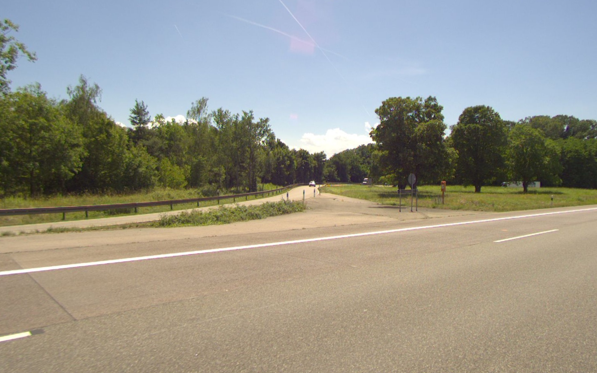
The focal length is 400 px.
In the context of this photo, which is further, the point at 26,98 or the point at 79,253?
the point at 26,98

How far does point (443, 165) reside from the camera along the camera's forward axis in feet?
160

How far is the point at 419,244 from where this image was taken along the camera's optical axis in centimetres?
1113

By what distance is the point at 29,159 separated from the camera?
31183mm

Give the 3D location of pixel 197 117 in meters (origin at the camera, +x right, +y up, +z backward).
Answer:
(-16.22, 10.66, -64.23)

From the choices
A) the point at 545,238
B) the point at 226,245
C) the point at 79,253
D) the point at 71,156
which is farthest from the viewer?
the point at 71,156

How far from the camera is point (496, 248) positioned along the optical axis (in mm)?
10387

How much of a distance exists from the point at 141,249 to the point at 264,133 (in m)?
54.5

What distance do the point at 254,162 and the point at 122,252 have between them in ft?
189

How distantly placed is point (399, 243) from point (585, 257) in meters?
4.10

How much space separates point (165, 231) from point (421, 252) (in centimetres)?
884

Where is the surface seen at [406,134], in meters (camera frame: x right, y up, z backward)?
(13.07, 6.11, -49.95)

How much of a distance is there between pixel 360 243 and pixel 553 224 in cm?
1095

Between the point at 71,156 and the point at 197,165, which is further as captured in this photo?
the point at 197,165

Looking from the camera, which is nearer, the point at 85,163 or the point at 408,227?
the point at 408,227

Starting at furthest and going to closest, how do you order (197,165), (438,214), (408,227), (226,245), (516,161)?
(516,161), (197,165), (438,214), (408,227), (226,245)

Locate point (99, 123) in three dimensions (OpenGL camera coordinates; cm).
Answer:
(-1939, 588, -3860)

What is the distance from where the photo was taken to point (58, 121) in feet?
108

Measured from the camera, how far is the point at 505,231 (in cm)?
1470

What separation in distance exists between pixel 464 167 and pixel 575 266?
7798cm

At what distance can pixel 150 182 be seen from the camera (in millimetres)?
46373

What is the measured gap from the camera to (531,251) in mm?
9978

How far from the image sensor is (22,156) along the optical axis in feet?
102
